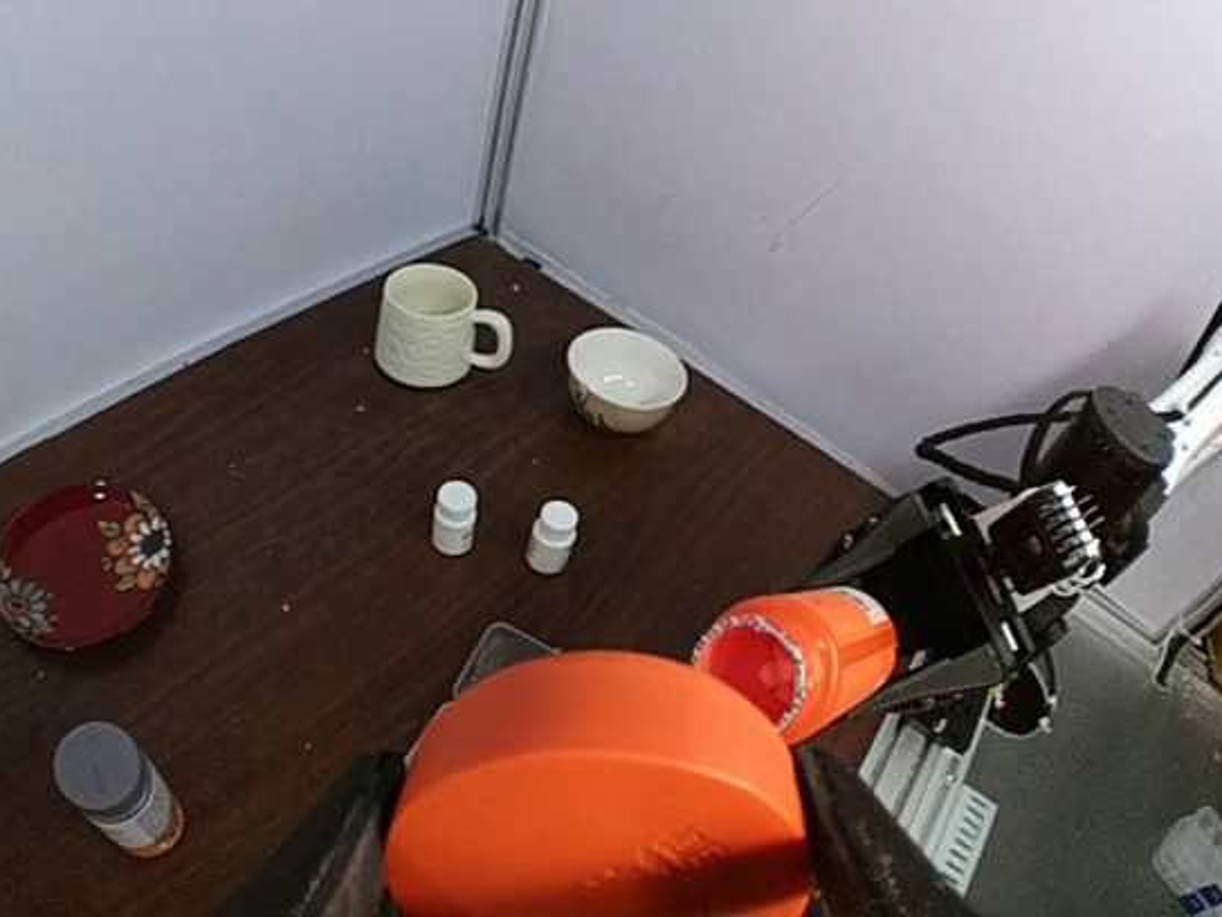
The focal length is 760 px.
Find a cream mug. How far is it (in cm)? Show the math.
Position in the image: (430, 311)
Endpoints: (378, 325), (511, 325)
Apparent size = 511 - 378 = 133 px
Real size ≈ 12.9 cm
Distance = focal length · real size / apparent size = 760 · 12.9 / 133 = 73.7 cm
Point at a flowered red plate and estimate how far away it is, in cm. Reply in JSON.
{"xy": [81, 563], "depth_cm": 49.2}
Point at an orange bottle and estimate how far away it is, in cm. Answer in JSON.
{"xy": [805, 652], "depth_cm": 22.7}
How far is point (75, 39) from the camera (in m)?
0.448
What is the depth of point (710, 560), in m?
0.653
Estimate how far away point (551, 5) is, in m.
0.835
